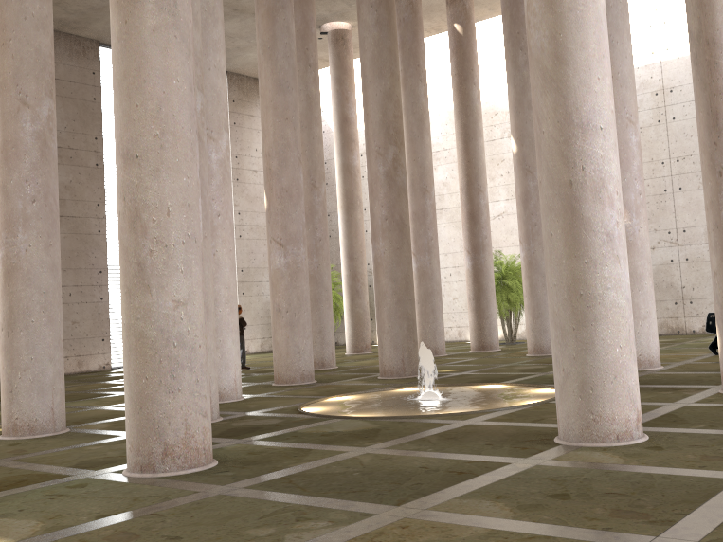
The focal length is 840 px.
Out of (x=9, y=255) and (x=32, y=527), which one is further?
(x=9, y=255)

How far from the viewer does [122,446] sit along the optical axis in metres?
9.87

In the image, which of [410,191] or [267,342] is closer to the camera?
[410,191]

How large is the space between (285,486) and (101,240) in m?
21.2

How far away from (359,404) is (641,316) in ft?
18.2

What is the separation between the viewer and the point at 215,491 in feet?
22.9

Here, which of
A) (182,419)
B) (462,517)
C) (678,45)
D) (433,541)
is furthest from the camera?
(678,45)

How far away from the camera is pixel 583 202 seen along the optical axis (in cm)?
784

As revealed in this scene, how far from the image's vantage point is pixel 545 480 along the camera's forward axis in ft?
21.2

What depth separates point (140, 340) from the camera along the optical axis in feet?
26.0

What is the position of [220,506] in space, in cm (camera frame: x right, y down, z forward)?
(-105, 176, 641)

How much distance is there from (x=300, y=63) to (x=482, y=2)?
7.66m

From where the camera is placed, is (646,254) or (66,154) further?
(66,154)

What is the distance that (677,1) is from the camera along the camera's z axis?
80.4 feet

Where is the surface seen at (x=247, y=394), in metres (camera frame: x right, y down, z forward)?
(-2.03, 2.21, 15.23)

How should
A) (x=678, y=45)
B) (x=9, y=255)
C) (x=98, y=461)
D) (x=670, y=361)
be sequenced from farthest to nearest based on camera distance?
(x=678, y=45), (x=670, y=361), (x=9, y=255), (x=98, y=461)

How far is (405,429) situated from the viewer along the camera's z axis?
31.6 ft

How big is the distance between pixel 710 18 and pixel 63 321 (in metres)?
20.5

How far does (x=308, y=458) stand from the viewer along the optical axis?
27.0 ft

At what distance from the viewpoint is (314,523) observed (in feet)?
18.7

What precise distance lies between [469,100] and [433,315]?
612 centimetres

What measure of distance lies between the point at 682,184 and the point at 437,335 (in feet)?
29.2

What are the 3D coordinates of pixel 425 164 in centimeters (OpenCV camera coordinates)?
(174, -288, 2256)
